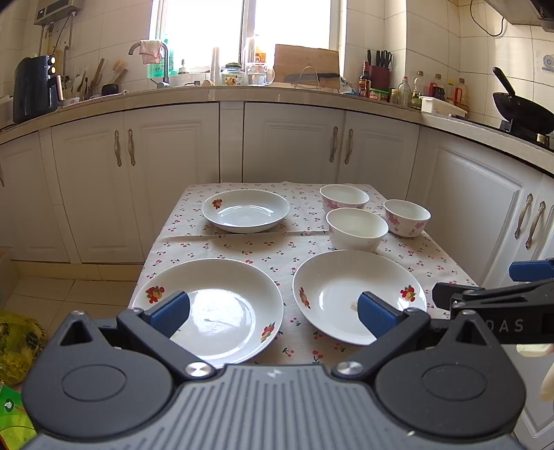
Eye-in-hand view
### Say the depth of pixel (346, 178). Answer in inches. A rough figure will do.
Estimated at 40 inches.

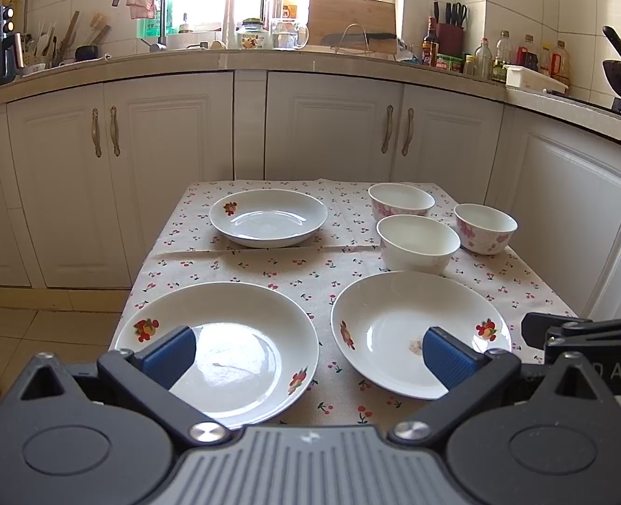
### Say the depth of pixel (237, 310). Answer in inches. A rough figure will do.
Estimated at 14 inches.

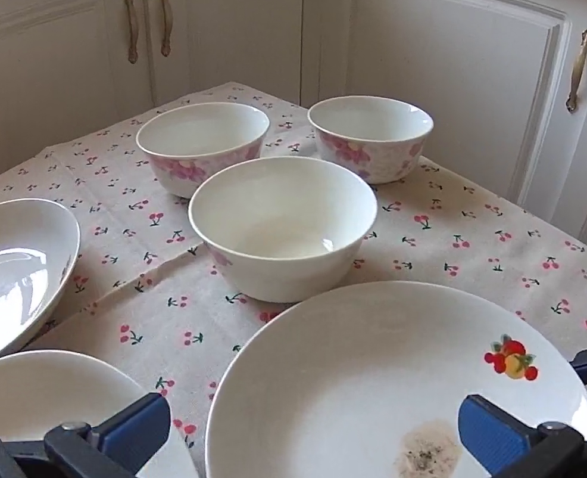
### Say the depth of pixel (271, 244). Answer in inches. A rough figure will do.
Estimated at 12 inches.

